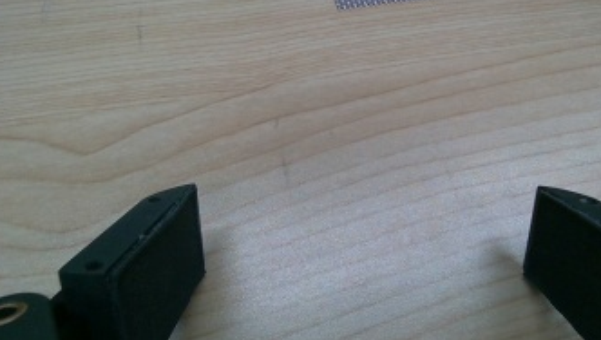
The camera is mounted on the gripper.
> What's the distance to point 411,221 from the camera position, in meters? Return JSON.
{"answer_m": 0.104}
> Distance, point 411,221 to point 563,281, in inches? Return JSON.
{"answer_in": 1.5}
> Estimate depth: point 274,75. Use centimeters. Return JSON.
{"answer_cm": 13.3}
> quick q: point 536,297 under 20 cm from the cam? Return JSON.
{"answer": true}
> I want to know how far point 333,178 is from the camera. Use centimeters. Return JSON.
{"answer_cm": 11.2}
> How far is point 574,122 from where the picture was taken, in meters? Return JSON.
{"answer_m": 0.117}
